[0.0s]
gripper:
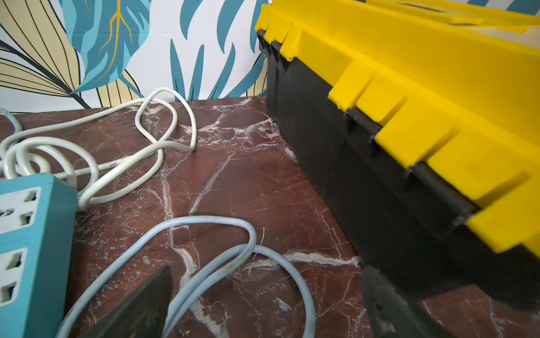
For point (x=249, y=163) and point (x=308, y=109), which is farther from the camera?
Point (x=249, y=163).
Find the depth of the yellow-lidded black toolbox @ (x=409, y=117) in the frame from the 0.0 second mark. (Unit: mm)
102 millimeters.
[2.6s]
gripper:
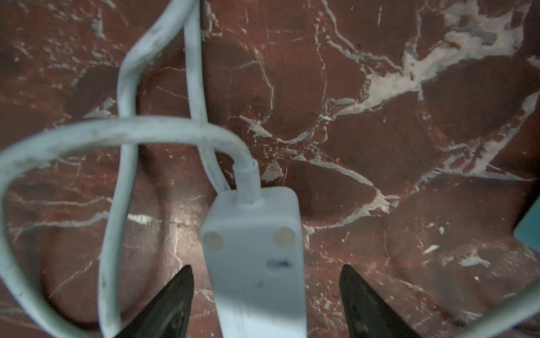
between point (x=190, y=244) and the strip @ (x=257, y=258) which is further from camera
Point (x=190, y=244).
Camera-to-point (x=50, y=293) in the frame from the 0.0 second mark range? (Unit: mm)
135 millimeters.
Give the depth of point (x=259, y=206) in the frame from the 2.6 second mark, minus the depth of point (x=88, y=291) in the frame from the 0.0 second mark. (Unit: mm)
-73 millimeters.
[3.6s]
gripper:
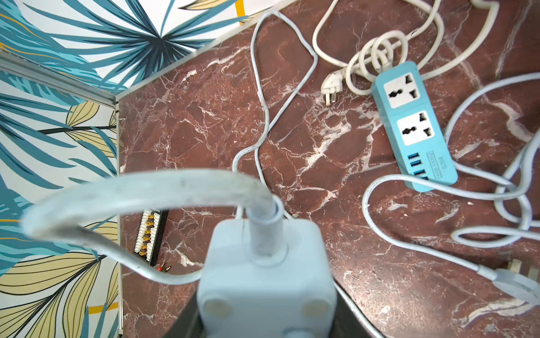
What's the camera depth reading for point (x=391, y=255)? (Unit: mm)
283 millimeters.
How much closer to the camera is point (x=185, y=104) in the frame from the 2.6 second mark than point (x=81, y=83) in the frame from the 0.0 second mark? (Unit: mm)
256 millimeters.
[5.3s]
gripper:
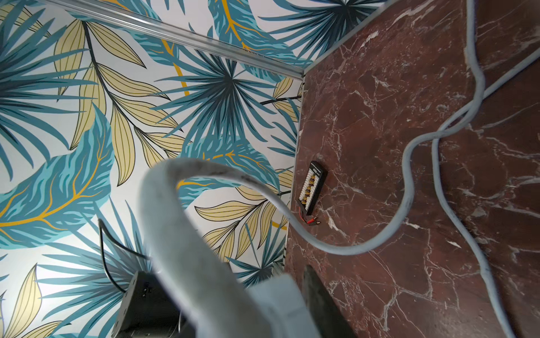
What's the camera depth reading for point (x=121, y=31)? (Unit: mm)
583 millimeters.
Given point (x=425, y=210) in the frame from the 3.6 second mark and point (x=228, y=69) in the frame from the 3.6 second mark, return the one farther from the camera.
Point (x=228, y=69) in the frame from the 3.6 second mark.
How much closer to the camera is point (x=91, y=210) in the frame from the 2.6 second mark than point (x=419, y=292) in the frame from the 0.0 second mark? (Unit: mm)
22 millimeters.
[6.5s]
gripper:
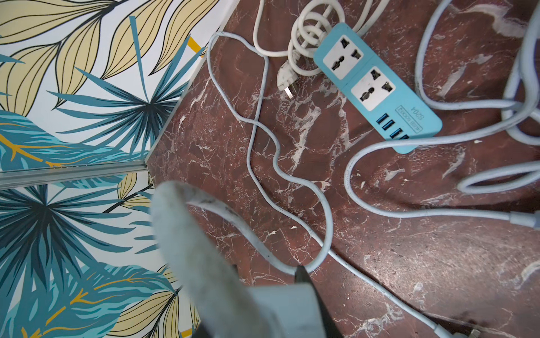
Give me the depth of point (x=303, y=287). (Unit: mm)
76 millimeters.
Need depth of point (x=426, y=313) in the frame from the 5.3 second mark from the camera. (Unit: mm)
279 millimeters.
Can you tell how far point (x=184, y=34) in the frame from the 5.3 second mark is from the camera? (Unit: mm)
623 millimeters.
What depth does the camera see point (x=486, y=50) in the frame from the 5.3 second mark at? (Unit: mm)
247 millimeters.
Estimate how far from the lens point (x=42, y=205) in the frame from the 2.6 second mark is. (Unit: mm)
103 millimeters.
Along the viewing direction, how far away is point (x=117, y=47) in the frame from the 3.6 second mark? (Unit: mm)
467 millimeters.
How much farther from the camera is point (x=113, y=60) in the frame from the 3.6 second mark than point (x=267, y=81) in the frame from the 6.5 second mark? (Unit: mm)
144 millimeters.
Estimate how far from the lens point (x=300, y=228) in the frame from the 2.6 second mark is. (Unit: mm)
80 millimeters.
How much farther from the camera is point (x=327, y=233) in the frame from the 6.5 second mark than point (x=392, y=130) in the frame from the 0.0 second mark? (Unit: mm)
167 millimeters.
